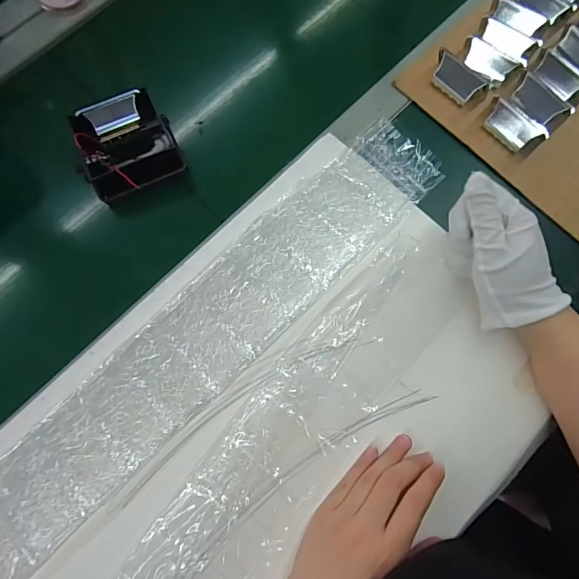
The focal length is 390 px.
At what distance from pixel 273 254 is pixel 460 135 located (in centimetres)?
24.1

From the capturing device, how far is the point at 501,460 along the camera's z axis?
0.341 metres

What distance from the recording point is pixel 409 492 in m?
0.303

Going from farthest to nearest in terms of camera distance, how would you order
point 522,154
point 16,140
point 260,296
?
point 16,140
point 522,154
point 260,296

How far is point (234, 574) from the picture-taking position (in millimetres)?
328

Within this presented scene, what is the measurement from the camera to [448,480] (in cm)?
33.7

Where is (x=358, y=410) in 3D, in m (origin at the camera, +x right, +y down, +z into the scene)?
(0.063, 0.109, 0.355)

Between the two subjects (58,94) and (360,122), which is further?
(58,94)

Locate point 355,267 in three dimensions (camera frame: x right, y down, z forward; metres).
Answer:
(0.063, -0.021, 0.373)

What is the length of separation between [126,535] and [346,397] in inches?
8.75

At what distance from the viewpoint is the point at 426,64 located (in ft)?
1.390

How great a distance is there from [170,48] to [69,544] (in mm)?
737

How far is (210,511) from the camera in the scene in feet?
1.102

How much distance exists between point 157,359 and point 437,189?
12.52 inches

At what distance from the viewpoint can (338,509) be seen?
316 millimetres

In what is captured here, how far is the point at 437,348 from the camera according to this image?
1.192 ft

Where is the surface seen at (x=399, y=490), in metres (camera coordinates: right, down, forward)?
(0.085, 0.155, 0.303)

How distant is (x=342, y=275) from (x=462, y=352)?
131 mm

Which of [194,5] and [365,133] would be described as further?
[194,5]

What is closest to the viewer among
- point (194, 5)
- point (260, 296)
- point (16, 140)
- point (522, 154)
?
point (260, 296)

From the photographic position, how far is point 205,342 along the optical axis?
1.159ft

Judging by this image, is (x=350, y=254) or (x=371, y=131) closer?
(x=350, y=254)

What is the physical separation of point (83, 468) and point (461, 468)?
0.325 metres
